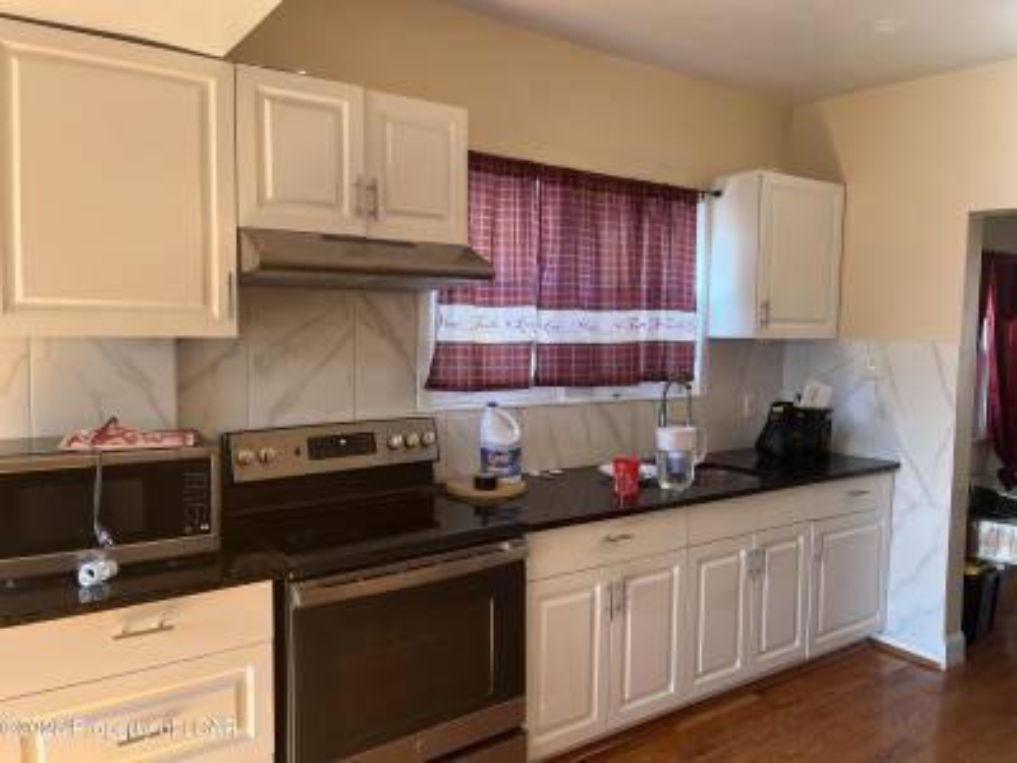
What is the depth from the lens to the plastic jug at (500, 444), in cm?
293.8
